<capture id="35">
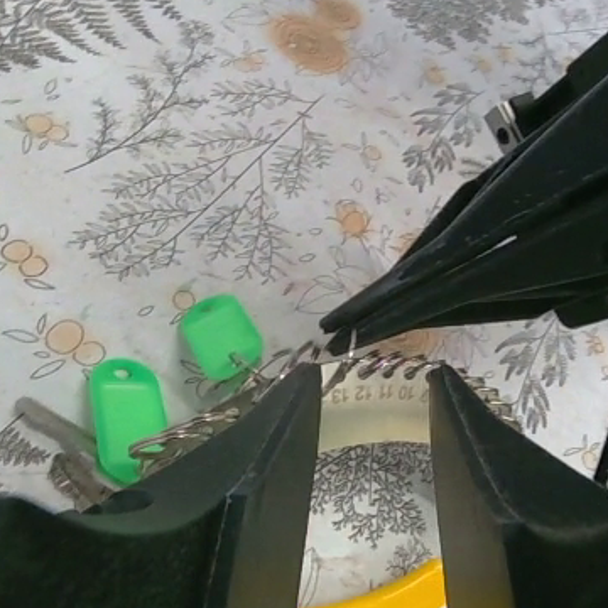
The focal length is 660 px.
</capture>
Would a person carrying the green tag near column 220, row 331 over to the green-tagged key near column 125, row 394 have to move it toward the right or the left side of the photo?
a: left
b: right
a: left
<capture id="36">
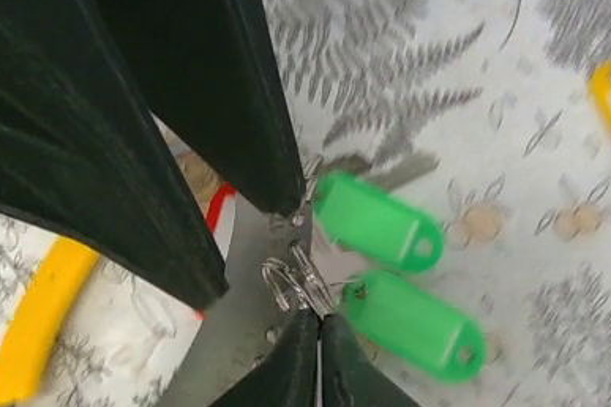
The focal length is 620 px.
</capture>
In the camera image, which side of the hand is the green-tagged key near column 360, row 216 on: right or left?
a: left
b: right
b: right
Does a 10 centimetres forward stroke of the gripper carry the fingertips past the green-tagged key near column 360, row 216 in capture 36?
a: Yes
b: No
a: Yes
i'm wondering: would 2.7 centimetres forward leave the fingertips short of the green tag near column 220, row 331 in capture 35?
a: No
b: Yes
b: Yes
